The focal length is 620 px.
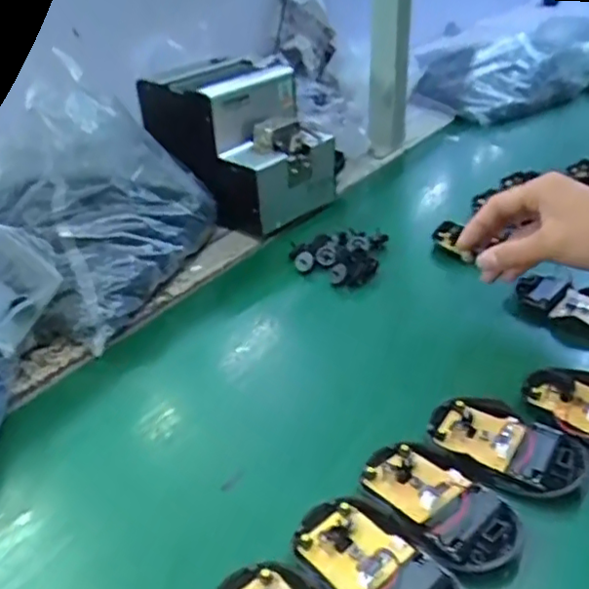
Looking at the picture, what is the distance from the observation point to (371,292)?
1.895 feet

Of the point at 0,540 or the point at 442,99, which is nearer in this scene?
the point at 0,540

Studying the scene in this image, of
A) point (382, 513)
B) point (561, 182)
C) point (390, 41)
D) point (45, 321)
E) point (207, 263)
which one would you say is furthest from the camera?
point (390, 41)

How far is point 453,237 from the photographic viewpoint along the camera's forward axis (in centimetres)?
61.8

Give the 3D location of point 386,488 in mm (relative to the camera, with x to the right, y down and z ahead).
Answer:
(55, 115, 366)

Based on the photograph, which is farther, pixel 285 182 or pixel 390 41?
pixel 390 41

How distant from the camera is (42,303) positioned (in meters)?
0.482

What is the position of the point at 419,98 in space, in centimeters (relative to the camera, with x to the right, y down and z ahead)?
(21.0, -32.9, 103.3)

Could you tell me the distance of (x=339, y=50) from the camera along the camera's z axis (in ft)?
3.316

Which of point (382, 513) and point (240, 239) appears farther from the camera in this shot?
point (240, 239)

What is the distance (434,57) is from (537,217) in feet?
2.206

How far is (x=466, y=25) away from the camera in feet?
4.594

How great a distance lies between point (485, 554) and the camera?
32.7cm

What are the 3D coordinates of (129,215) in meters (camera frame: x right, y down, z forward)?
(-0.153, -0.072, 0.570)

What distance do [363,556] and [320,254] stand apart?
1.089ft

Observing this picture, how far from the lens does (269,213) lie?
0.643 metres

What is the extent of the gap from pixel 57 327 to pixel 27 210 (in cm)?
11.6

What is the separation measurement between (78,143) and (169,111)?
0.157 meters

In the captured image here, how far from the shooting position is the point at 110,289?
516 millimetres

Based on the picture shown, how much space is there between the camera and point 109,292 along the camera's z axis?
514 millimetres

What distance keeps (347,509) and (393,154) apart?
0.635m

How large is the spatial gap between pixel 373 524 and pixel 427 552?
0.033 metres

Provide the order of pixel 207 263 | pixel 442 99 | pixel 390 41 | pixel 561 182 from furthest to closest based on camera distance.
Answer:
pixel 442 99, pixel 390 41, pixel 207 263, pixel 561 182
